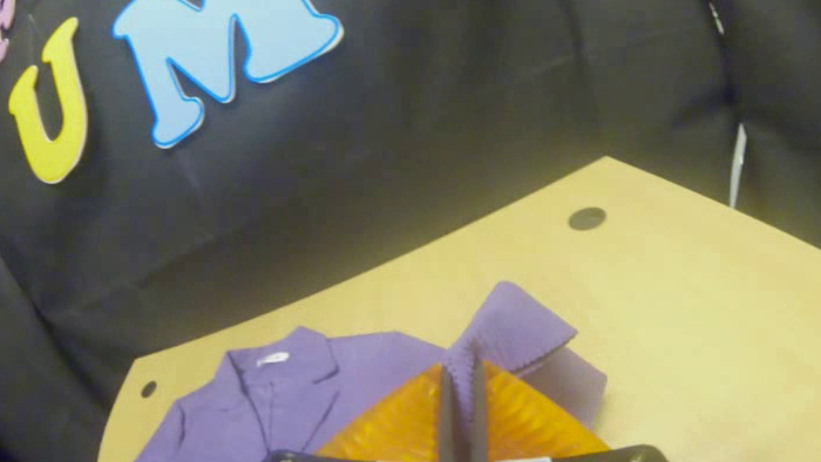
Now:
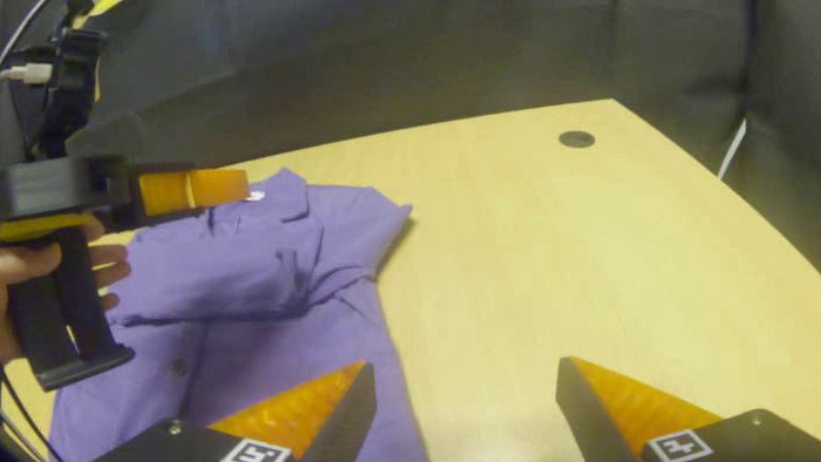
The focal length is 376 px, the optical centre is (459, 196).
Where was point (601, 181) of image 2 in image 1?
[624, 258]
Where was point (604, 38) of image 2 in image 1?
[578, 97]
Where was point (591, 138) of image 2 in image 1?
[601, 213]
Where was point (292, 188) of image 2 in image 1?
[313, 346]
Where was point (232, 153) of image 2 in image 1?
[245, 311]
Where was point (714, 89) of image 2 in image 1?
[702, 111]
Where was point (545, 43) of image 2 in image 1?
[522, 123]
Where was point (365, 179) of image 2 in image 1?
[386, 321]
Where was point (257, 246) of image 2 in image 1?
[299, 410]
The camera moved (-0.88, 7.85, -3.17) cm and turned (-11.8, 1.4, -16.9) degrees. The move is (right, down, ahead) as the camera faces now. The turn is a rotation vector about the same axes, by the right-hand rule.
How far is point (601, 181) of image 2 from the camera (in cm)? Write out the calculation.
Same point in image 1: (624, 258)
Lens distortion: too large to triangulate
Estimated depth ≈ 44.6 cm
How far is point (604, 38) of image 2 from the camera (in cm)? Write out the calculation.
Same point in image 1: (578, 97)
Lens distortion: too large to triangulate
Estimated depth ≈ 56.6 cm
